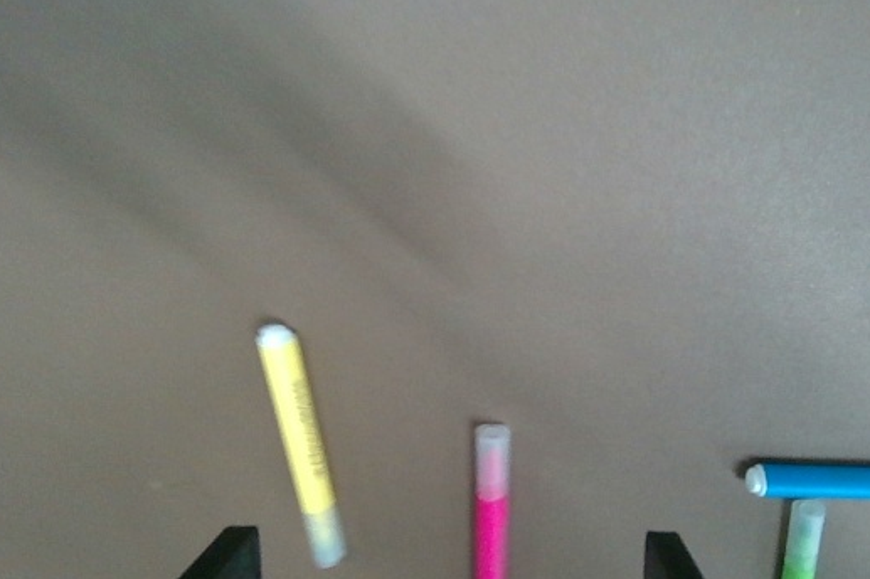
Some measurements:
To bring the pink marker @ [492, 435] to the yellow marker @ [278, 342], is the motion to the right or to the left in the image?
left

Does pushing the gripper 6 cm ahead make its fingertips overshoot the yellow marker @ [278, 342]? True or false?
false

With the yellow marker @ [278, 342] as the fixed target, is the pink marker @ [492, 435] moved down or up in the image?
up

